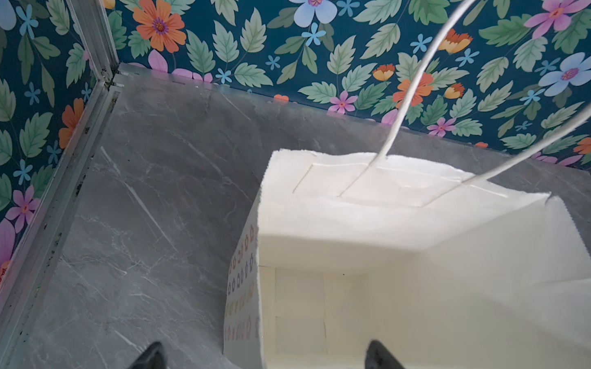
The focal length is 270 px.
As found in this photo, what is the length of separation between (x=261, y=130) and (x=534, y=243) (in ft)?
1.342

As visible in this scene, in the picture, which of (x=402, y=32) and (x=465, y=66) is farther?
(x=465, y=66)

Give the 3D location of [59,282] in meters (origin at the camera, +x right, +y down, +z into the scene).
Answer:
(-0.296, 0.115, 0.308)

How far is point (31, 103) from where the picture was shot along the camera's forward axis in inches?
13.93

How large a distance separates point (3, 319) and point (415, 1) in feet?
2.333

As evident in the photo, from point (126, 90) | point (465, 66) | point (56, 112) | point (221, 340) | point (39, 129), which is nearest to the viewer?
point (221, 340)

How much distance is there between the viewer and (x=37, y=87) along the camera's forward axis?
36.0cm

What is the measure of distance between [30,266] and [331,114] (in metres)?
0.564

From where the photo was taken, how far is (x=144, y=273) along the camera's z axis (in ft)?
1.128

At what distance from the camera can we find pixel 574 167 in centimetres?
80.6

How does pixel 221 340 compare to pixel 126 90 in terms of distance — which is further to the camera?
pixel 126 90

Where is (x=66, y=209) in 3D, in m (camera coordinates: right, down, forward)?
(-0.334, 0.035, 0.364)

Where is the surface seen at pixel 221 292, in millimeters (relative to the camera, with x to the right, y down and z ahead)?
(-105, 141, 364)

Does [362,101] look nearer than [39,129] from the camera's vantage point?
No

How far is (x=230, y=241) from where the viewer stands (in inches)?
15.79

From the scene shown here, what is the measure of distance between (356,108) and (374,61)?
10.5 centimetres

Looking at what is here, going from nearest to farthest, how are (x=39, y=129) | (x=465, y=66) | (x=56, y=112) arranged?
1. (x=39, y=129)
2. (x=56, y=112)
3. (x=465, y=66)

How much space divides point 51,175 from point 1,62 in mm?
170

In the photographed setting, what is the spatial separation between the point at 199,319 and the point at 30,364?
0.184 metres

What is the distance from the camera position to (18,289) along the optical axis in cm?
31.2

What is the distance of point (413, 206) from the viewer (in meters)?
0.242

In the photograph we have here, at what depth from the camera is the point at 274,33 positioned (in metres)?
0.487

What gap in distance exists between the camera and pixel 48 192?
0.390 meters
